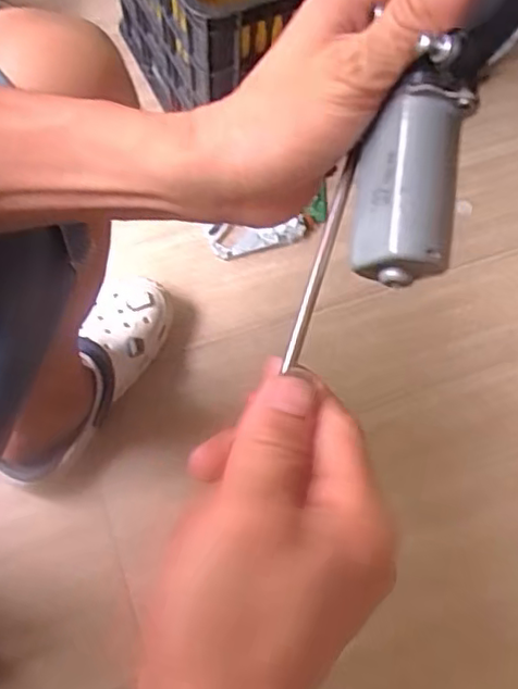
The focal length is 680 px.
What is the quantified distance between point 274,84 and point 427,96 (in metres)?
0.058

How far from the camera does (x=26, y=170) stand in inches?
11.92

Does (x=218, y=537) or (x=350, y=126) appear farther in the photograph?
(x=350, y=126)

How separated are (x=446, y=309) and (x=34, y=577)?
0.575 m

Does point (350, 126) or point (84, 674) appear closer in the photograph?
point (350, 126)

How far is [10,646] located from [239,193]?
0.584 metres

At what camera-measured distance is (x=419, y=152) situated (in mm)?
251

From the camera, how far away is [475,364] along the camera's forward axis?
83.4 centimetres

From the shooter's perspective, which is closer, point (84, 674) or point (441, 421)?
point (84, 674)

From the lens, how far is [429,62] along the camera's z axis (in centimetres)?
24.3

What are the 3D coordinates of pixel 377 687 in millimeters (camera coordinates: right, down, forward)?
(121, 353, 700)

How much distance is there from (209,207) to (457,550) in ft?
1.886

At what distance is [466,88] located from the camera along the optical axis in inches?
9.66

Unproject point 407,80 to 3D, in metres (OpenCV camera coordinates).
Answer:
(0.054, -0.097, 0.249)

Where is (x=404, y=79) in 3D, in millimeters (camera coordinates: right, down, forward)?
(53, -97, 249)

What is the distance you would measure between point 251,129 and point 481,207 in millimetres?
729

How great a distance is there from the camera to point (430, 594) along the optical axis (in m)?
0.727

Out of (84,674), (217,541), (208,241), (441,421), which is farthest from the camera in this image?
(208,241)

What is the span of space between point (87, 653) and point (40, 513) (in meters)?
0.150

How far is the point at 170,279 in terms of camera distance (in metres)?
0.846

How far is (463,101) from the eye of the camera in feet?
0.816

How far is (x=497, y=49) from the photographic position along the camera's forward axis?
0.789 ft

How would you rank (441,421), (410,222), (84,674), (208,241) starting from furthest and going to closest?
(208,241)
(441,421)
(84,674)
(410,222)
